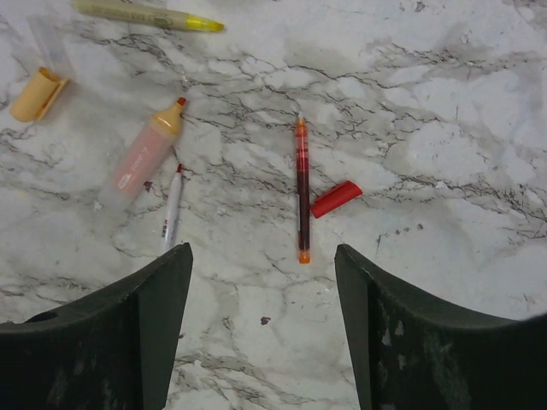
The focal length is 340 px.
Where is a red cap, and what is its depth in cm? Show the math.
Position in the image: (346, 191)
Edge pixels: (311, 211), (356, 185)
Apparent size = sqrt((356 - 311)^2 + (211 - 185)^2) = 52 px
True size ≈ 4.0 cm
Distance from the camera = focal length * true size / apparent size = 340 * 4.0 / 52 = 26.2 cm
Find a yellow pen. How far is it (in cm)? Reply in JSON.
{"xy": [192, 20], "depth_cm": 23.4}
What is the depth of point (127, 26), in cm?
24.2
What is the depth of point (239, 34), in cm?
24.4
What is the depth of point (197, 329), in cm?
29.8
